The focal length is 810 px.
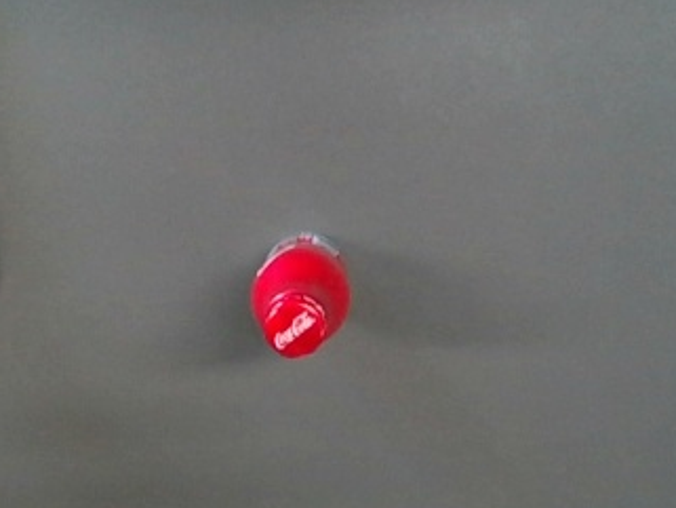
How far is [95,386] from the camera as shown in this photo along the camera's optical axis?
53.4 cm

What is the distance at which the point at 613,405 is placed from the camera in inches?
21.60

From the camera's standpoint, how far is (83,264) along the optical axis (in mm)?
526

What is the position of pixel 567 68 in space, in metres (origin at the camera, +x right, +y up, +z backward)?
(0.146, 0.118, -0.524)

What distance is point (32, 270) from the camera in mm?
525

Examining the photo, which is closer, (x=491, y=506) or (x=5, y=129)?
(x=5, y=129)

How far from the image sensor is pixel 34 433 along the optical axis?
1.759 ft

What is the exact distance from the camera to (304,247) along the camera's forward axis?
1.611 feet

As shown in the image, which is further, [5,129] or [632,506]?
[632,506]

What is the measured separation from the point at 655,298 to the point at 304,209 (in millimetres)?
239

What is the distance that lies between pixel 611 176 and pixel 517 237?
0.07 meters

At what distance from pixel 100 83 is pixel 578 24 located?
1.005 feet

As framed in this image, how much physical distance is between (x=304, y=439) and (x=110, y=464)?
132 mm

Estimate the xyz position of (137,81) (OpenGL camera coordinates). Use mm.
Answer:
(-128, 110, -515)

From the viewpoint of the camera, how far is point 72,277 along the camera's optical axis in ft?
1.73

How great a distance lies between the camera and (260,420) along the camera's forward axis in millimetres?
541

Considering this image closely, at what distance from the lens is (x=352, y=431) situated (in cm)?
54.4

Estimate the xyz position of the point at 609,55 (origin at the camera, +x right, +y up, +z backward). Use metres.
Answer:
(0.173, 0.126, -0.524)

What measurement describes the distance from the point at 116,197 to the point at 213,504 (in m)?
0.22

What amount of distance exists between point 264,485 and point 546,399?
19.8 centimetres
